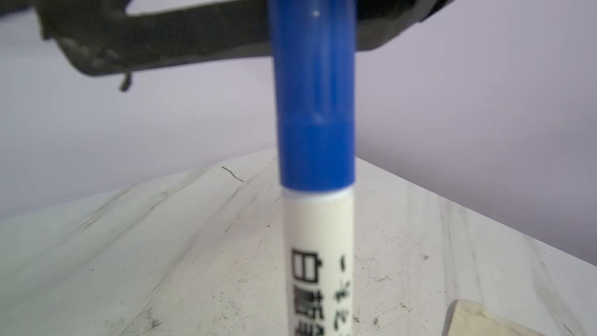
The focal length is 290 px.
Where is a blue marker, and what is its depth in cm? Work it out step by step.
Pixel: (314, 286)
Opposite edges: (283, 202), (353, 202)
Span in the image = 353 - 283 = 70 px
Actual span ≈ 1.2 cm
Depth = focal length · actual span / span in the image = 290 · 1.2 / 70 = 5.0 cm
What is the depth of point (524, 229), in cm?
53.2
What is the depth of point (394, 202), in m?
0.51
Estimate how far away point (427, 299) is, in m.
0.33
